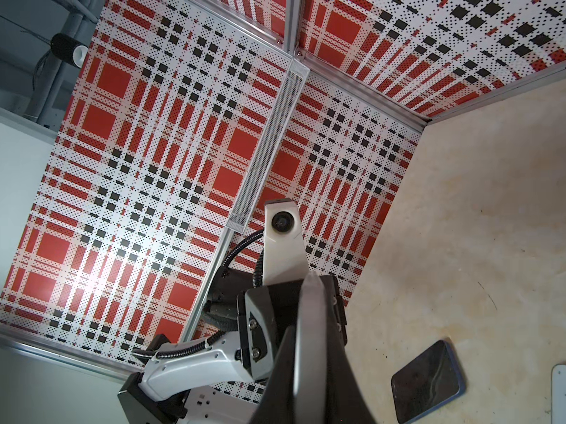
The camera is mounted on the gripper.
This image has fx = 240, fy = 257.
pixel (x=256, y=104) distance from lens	0.712 metres
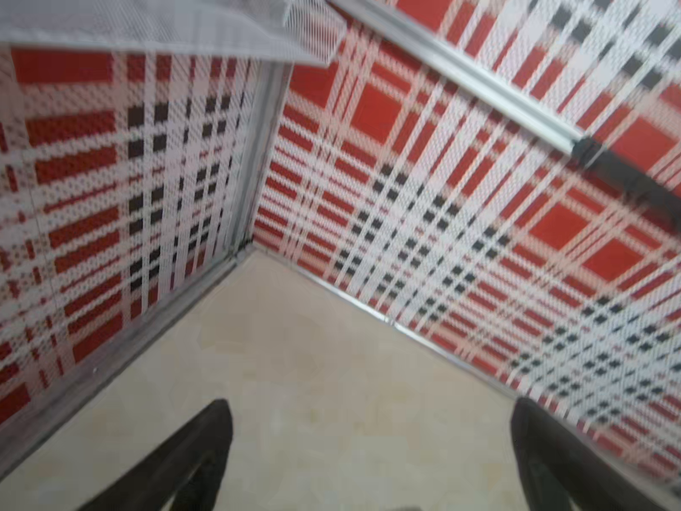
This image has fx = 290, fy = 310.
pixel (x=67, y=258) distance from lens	0.329 metres
